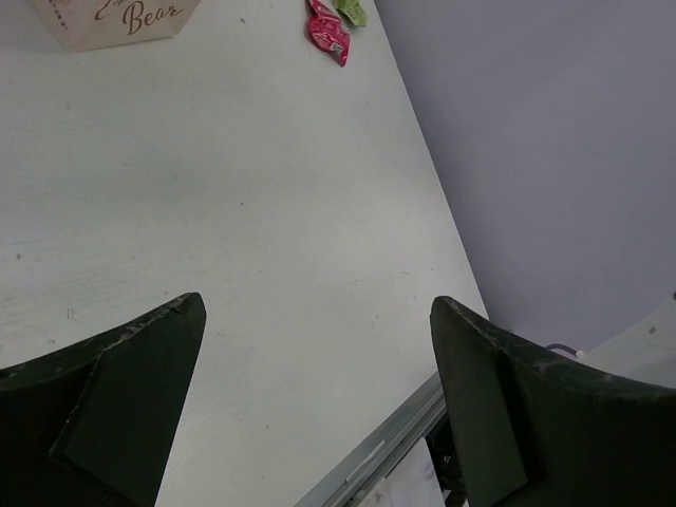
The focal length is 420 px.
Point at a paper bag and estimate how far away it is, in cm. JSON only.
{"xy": [86, 25], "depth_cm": 29.7}
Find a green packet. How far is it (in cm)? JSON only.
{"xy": [353, 16], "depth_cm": 66.3}
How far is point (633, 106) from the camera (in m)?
0.628
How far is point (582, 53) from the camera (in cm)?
65.3
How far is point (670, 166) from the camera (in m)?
0.615
